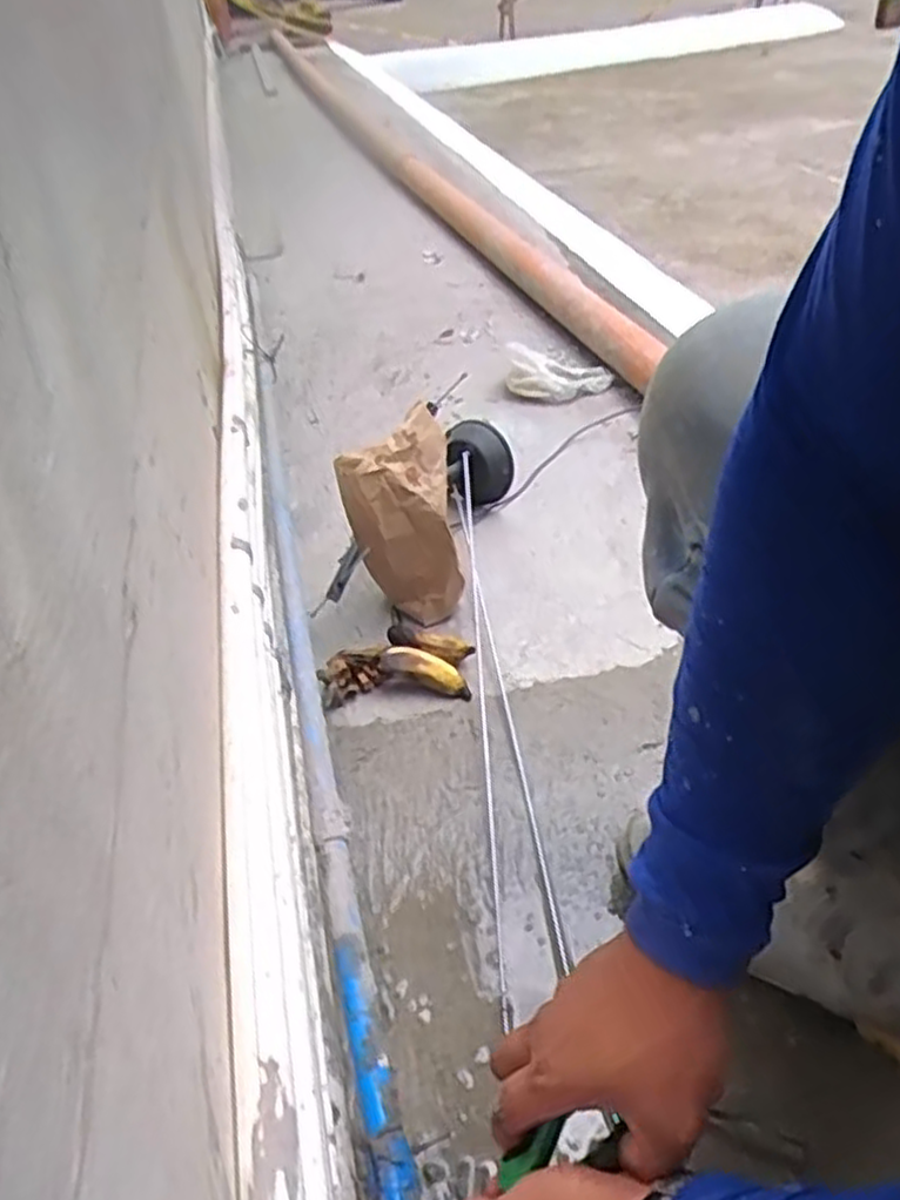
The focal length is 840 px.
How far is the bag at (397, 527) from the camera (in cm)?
96.6
